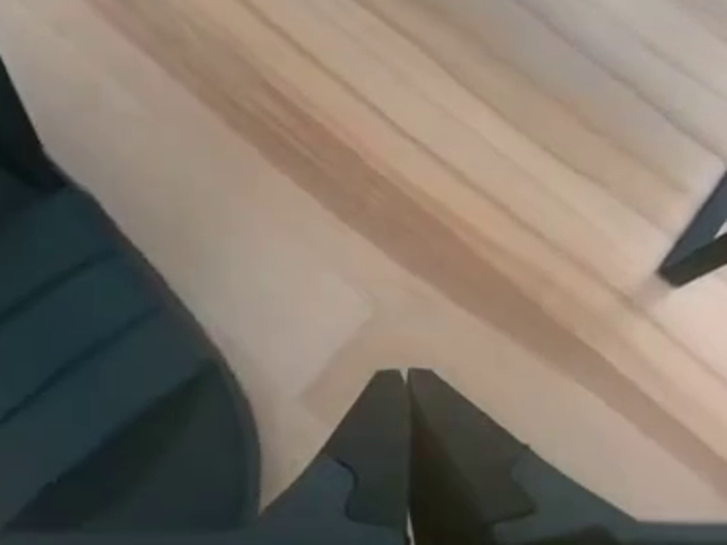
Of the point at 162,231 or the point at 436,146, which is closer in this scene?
the point at 162,231

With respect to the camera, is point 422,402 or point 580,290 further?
point 580,290

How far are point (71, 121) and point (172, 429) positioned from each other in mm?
141

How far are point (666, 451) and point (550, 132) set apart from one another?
14.2cm

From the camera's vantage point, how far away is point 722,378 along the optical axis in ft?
0.85

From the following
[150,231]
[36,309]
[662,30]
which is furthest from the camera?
[662,30]

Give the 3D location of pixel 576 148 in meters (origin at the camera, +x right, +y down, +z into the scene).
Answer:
(0.094, -0.055, 0.288)

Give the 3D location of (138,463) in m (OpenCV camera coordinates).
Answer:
(-0.069, 0.059, 0.195)

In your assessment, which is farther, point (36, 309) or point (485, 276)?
point (485, 276)

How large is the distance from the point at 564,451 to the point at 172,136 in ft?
0.66

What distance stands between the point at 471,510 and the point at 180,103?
0.799 feet

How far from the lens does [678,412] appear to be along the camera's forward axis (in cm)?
25.2

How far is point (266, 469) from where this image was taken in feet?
0.74

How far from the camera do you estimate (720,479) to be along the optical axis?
0.805 ft

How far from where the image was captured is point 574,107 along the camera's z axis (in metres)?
0.29

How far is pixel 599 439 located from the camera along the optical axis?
0.24 meters

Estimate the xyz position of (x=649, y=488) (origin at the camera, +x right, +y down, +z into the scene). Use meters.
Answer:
(0.107, 0.081, 0.241)

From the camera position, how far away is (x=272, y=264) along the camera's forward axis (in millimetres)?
252

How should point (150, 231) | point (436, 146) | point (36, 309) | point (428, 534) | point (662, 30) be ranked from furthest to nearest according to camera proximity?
point (662, 30) > point (436, 146) > point (150, 231) > point (36, 309) > point (428, 534)

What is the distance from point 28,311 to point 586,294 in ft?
0.67

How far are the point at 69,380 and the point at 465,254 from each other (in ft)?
0.51

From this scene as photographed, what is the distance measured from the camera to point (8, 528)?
0.17m

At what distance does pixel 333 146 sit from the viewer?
273mm
